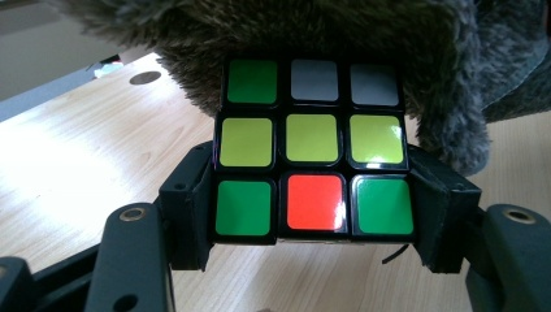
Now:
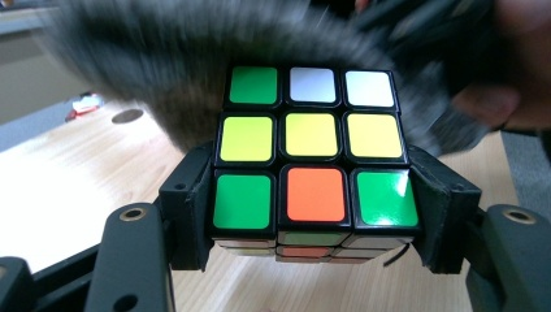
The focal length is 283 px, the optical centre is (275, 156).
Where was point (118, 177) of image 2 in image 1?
[137, 137]
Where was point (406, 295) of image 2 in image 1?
hidden
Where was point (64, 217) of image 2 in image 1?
[84, 175]
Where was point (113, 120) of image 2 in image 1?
[131, 81]
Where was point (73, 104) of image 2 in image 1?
[94, 72]
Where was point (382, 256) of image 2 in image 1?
hidden
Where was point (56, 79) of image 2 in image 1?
[77, 45]
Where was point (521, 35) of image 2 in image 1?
out of view
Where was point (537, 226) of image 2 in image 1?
on the gripper
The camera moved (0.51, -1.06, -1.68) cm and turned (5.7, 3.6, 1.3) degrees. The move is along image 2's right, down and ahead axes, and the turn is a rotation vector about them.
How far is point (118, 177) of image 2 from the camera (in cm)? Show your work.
Match in image 1: (137, 137)
Lens distortion: small
Corrected for the turn = (137, 137) rotated by (-5.7, -3.6, -1.3) degrees = (114, 168)
Disparity in y = 168 - 177 = -9 px, too small to triangulate
Depth ≈ 32.2 cm
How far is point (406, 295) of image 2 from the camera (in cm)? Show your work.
Match in image 1: hidden, so can't triangulate
Depth ≈ 18.9 cm
